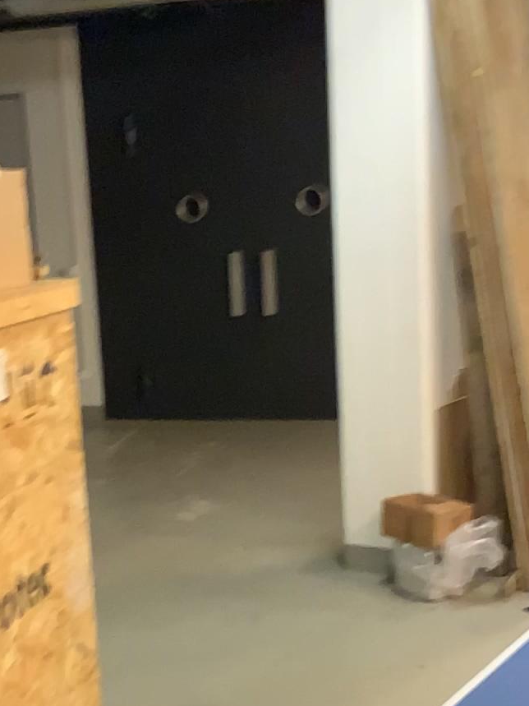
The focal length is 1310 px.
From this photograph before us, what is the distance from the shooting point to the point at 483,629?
4565 millimetres

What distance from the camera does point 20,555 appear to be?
2.84 m

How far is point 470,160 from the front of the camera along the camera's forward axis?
16.3 ft

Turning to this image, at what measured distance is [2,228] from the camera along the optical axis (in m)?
2.83

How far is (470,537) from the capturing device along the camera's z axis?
4.95 m

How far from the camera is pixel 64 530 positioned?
3.06 metres

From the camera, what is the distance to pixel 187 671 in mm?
4340

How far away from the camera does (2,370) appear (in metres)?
2.80

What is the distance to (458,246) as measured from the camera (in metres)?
5.04
